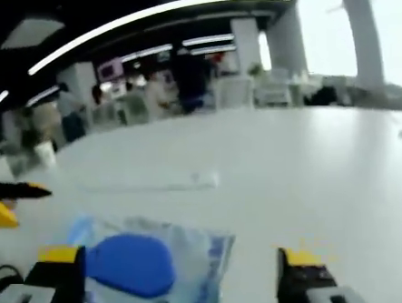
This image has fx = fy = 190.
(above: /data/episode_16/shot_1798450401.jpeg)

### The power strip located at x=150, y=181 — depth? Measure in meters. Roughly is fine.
0.36

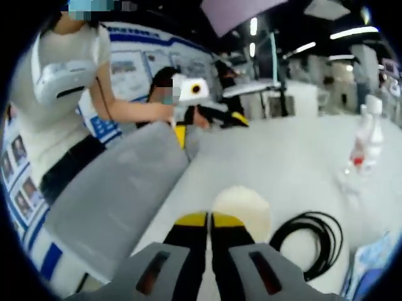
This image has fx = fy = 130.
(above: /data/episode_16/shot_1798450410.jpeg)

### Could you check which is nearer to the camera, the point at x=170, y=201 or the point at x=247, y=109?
point at x=170, y=201

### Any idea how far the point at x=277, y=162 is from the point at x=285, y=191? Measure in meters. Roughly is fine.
0.10

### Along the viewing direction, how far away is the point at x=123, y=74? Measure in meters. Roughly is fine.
1.32

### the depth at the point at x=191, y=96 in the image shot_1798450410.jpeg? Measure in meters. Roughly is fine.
0.29

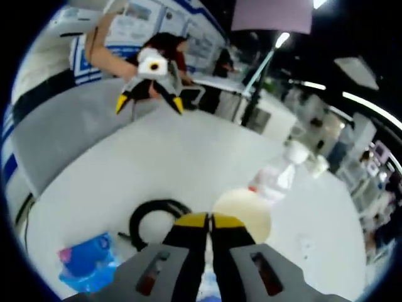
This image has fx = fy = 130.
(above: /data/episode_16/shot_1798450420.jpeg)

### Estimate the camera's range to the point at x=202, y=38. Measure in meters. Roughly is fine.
2.59

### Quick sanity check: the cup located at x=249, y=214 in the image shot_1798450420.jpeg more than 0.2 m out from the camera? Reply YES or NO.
NO

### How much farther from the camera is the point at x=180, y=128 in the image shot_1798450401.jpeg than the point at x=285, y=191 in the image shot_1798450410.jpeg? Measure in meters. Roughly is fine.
0.50

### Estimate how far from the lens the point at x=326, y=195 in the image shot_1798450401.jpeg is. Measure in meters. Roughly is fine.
0.24

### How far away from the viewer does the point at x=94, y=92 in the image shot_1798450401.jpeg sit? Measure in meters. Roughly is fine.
2.40

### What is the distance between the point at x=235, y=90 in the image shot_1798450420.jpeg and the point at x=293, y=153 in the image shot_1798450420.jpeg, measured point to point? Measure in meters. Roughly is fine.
0.49

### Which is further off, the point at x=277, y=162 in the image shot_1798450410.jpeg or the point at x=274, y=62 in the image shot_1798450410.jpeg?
point at x=274, y=62 in the image shot_1798450410.jpeg

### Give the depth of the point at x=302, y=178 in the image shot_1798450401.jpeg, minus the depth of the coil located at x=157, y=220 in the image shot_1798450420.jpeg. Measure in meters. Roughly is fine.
0.10

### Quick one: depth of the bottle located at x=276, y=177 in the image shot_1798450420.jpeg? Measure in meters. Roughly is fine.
0.16

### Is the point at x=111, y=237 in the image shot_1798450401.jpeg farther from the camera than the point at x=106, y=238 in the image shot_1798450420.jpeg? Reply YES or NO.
YES

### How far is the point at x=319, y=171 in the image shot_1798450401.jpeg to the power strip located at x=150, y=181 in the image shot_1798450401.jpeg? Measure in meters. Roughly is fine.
0.32

